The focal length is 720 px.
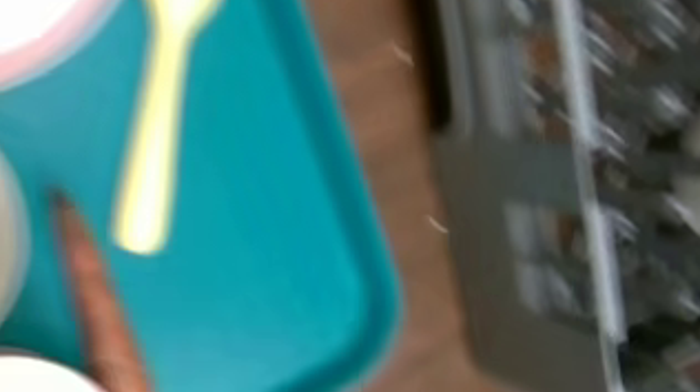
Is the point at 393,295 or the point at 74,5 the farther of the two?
the point at 393,295

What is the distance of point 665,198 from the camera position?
0.47 m

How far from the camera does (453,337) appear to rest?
447mm

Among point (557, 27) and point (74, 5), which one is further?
point (557, 27)

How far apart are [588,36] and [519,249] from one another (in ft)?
0.48

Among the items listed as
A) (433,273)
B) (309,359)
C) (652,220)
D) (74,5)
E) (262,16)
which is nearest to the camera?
(74,5)

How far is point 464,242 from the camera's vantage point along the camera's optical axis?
42.3 centimetres

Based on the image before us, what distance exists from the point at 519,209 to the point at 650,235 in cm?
14.3

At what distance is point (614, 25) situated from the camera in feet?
1.50

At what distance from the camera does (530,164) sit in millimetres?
362

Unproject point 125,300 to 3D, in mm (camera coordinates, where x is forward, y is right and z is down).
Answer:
(341, -110, 51)

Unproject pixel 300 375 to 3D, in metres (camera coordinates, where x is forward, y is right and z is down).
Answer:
(0.395, -0.028, 0.099)

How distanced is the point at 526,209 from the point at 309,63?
0.13 meters

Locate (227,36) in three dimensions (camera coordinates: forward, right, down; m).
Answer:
(0.349, -0.060, -0.078)

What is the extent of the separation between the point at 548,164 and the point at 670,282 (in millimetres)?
188

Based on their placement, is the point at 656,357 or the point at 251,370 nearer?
the point at 251,370

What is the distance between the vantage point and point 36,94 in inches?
12.07

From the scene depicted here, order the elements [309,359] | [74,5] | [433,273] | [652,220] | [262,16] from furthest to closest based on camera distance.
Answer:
[652,220], [433,273], [309,359], [262,16], [74,5]

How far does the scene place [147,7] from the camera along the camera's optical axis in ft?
1.07

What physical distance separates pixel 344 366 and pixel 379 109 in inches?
5.58

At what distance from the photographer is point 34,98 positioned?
30.6 centimetres

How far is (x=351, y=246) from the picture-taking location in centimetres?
39.7

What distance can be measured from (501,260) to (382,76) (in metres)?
0.12
